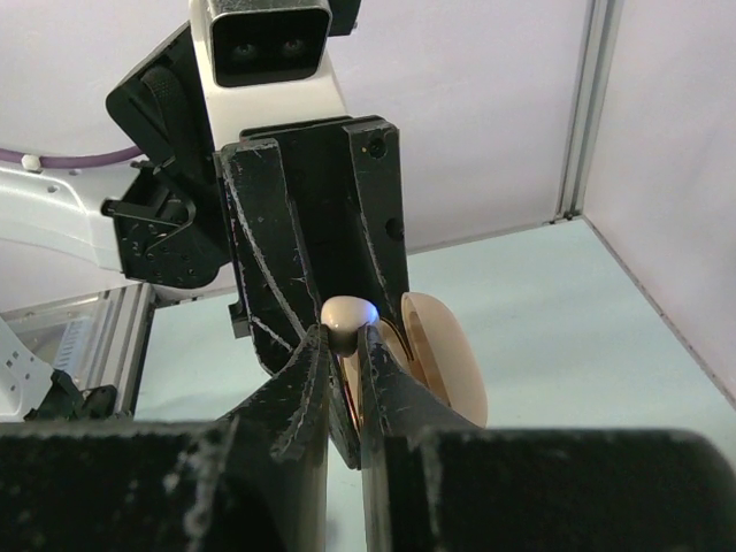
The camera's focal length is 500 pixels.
Estimate how far from the lens pixel x=14, y=58 is.
around 0.570 m
Of pixel x=308, y=28 and pixel x=121, y=28, which one is farther from the camera?
pixel x=121, y=28
Calculate the distance from pixel x=734, y=271 to pixel x=298, y=491.
around 0.617 m
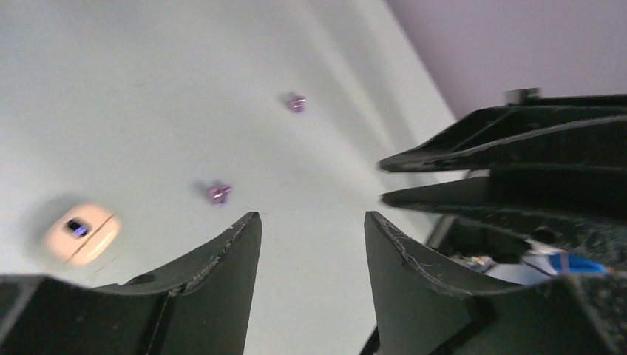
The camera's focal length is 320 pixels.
Estimate how far from the lens pixel x=240, y=96 is.
around 0.440 m
Of pixel x=165, y=67 and pixel x=478, y=41, which one is farther from the camera?
pixel x=478, y=41
Calculate the distance from pixel x=335, y=231 to pixel x=432, y=284.
around 0.418 m
